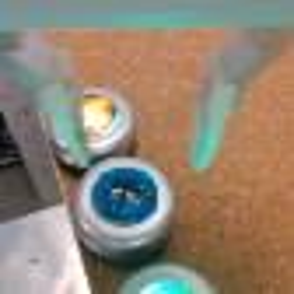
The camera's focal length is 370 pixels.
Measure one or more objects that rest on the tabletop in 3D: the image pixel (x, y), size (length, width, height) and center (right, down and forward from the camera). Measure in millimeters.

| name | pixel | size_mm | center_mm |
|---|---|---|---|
| round silver push light | [124, 208] | [65, 65, 45] | [-16, 45, 256] |

